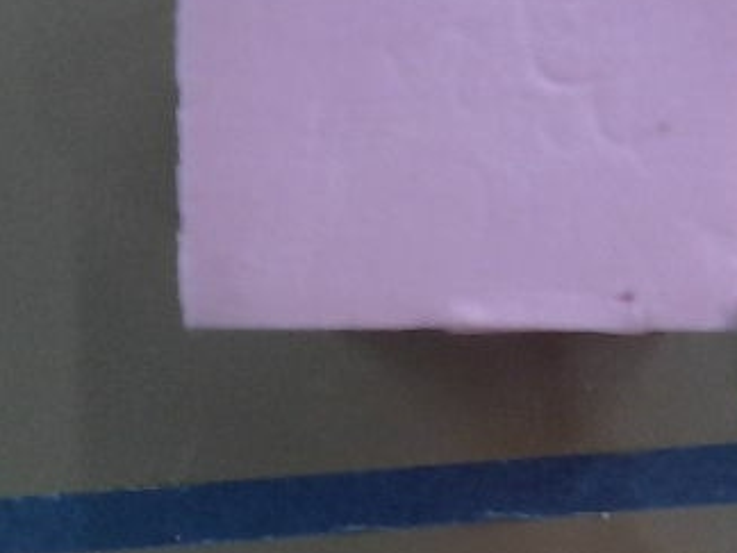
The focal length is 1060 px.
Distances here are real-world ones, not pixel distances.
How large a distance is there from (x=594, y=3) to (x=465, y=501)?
0.295 feet

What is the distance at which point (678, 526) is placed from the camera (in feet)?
0.542

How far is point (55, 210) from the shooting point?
0.584ft

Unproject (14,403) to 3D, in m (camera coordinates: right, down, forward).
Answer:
(-0.056, 0.021, 0.179)

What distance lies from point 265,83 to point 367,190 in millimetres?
15

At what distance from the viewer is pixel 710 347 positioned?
0.164 meters

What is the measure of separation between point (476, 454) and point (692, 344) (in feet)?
0.128

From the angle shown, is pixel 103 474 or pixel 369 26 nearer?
pixel 369 26

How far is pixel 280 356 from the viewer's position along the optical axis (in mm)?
174

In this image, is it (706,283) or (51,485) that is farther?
(51,485)

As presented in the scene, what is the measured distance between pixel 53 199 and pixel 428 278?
0.089m

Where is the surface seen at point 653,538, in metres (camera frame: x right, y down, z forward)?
(0.046, 0.042, 0.166)

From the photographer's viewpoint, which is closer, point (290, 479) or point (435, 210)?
point (435, 210)

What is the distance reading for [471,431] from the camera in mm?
170

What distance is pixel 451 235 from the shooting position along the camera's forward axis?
110 mm

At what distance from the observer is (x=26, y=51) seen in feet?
0.586

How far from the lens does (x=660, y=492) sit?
6.52 inches

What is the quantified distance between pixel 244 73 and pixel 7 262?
82mm

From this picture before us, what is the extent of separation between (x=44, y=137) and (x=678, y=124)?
11.0 cm

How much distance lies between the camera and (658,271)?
108 mm

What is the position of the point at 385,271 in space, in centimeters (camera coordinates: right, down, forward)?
(0.2, 0.0, 11.1)
